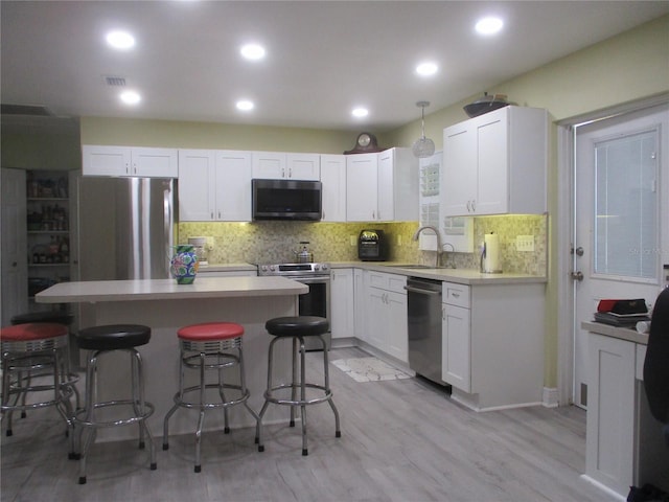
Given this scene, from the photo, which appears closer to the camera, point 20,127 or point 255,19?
point 255,19

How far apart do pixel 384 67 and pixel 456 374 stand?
7.81 feet

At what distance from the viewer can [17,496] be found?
2.43m

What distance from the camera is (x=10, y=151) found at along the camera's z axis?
258 inches

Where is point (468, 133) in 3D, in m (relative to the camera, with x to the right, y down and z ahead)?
(1.08, -0.95, 4.07)

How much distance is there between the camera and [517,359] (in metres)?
3.74

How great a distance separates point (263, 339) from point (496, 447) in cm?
158

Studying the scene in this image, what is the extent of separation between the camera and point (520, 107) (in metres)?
3.70

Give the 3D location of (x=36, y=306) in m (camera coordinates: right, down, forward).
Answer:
(-4.03, 0.75, 6.84)

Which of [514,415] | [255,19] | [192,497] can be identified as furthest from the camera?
[514,415]

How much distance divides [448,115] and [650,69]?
2.14 m

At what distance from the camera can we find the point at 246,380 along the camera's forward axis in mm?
3316

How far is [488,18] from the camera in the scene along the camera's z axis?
2955 millimetres

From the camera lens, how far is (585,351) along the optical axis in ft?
11.9

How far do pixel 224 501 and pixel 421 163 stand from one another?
3.96 m

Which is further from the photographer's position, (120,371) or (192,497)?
(120,371)

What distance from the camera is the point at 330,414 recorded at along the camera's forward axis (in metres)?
3.54

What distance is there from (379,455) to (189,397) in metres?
1.25

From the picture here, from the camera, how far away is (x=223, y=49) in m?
3.44

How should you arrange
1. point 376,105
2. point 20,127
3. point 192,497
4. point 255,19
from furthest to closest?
1. point 20,127
2. point 376,105
3. point 255,19
4. point 192,497

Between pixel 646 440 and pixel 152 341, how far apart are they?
271 cm

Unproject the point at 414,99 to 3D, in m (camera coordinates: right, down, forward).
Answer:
(0.75, -1.42, 4.75)
